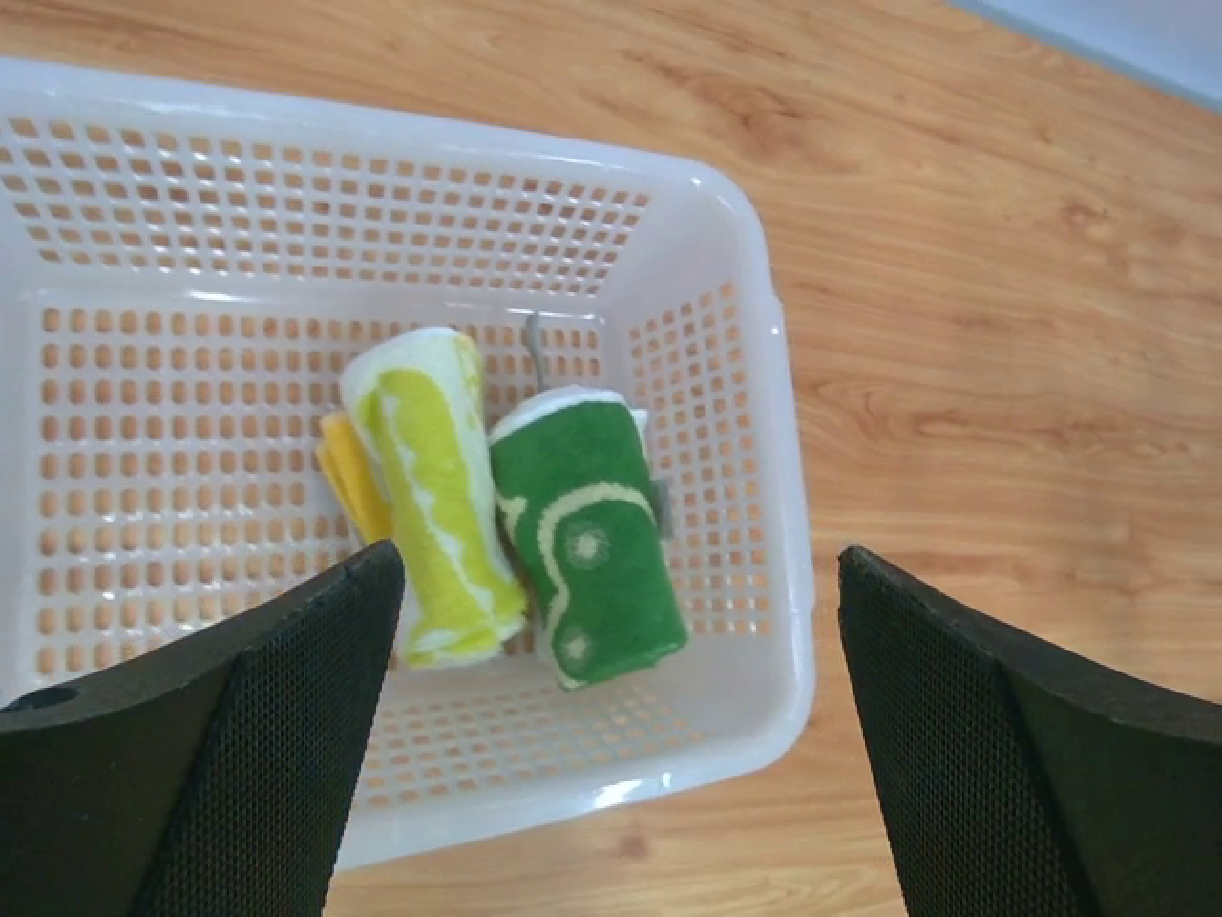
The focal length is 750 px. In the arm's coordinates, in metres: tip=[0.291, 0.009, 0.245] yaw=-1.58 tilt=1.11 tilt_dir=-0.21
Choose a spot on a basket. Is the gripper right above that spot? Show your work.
Basket: at (210, 247)
Where the gripper would land: (469, 591)
Error right in the picture ≈ -0.112 m
Error up in the picture ≈ 0.143 m
Picture right, in the arm's axes = (cos(yaw), sin(yaw)) = (cos(-1.58), sin(-1.58)) = (-0.009, -1.000)
Picture up, in the arm's axes = (-sin(yaw), cos(yaw)) = (1.000, -0.009)
Move = error right * picture right + error up * picture up = -0.112 * (-0.009, -1.000) + 0.143 * (1.000, -0.009) = (0.144, 0.111) m
New position = tip + move = (0.291, 0.009) + (0.144, 0.111) = (0.435, 0.120) m
Length of the move = sqrt(0.144^2 + 0.111^2) = 0.182 m
Lined up (within 0.02 m)? 0.182 >= 0.02, so no
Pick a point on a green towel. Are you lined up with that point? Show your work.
Green towel: at (569, 469)
Where the gripper would land: (469, 591)
Error right in the picture ≈ 0.042 m
Error up in the picture ≈ 0.053 m
Picture right, in the arm's axes = (cos(yaw), sin(yaw)) = (cos(-1.58), sin(-1.58)) = (-0.009, -1.000)
Picture up, in the arm's axes = (-sin(yaw), cos(yaw)) = (1.000, -0.009)
Move = error right * picture right + error up * picture up = 0.042 * (-0.009, -1.000) + 0.053 * (1.000, -0.009) = (0.053, -0.042) m
New position = tip + move = (0.291, 0.009) + (0.053, -0.042) = (0.344, -0.033) m
Length of the move = sqrt(0.053^2 + (-0.042)^2) = 0.068 m
Lined up (within 0.02 m)? 0.068 >= 0.02, so no
